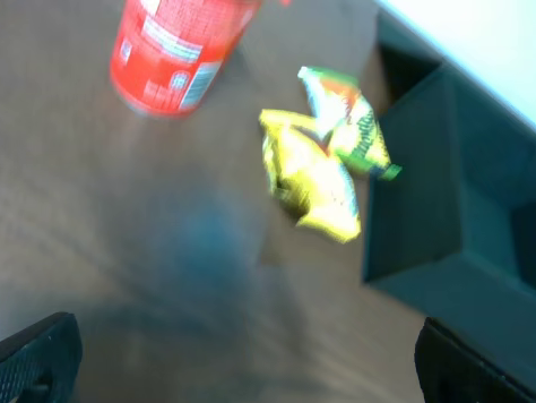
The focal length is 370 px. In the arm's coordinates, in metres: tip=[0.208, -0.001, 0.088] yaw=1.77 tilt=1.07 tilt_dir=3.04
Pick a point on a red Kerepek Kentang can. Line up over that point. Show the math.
Red Kerepek Kentang can: pixel (179, 34)
Going straight down, the gripper lands at: (140, 372)
Error right in the image ≈ -0.022 m (as if seen from straight overhead; perspective puts the point's pixel right of the landing spot)
Error up in the image ≈ 0.153 m
Image right, in the arm's axes = (cos(yaw), sin(yaw)) = (cos(1.77), sin(1.77)) = (-0.198, 0.980)
Image up, in the arm's axes = (-sin(yaw), cos(yaw)) = (-0.980, -0.198)
Move = error right × image right + error up × image up = -0.022 × (-0.198, 0.980) + 0.153 × (-0.980, -0.198) = (-0.146, -0.052) m
New position = tip + move = (0.208, -0.001) + (-0.146, -0.052) = (0.062, -0.053) m
Distance to move = √((-0.146)² + (-0.052)²) = 0.155 m
Lined up already (within 0.02 m)? 0.155 ≥ 0.02, so no
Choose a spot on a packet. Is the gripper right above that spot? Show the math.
Packet: pixel (347, 125)
Going straight down, the gripper lands at: (140, 372)
Error right in the image ≈ 0.127 m
Error up in the image ≈ 0.185 m
Image right, in the arm's axes = (cos(yaw), sin(yaw)) = (cos(1.77), sin(1.77)) = (-0.198, 0.980)
Image up, in the arm's axes = (-sin(yaw), cos(yaw)) = (-0.980, -0.198)
Move = error right × image right + error up × image up = 0.127 × (-0.198, 0.980) + 0.185 × (-0.980, -0.198) = (-0.206, 0.088) m
New position = tip + move = (0.208, -0.001) + (-0.206, 0.088) = (0.002, 0.087) m
Distance to move = √((-0.206)² + 0.088²) = 0.224 m
Lined up (within 0.02 m)? 0.224 ≥ 0.02, so no
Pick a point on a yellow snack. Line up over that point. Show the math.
Yellow snack: pixel (309, 180)
Going straight down, the gripper lands at: (140, 372)
Error right in the image ≈ 0.087 m
Error up in the image ≈ 0.120 m
Image right, in the arm's axes = (cos(yaw), sin(yaw)) = (cos(1.77), sin(1.77)) = (-0.198, 0.980)
Image up, in the arm's axes = (-sin(yaw), cos(yaw)) = (-0.980, -0.198)
Move = error right × image right + error up × image up = 0.087 × (-0.198, 0.980) + 0.120 × (-0.980, -0.198) = (-0.135, 0.061) m
New position = tip + move = (0.208, -0.001) + (-0.135, 0.061) = (0.073, 0.060) m
Distance to move = √((-0.135)² + 0.061²) = 0.148 m
Lined up already (within 0.02 m)? 0.148 ≥ 0.02, so no
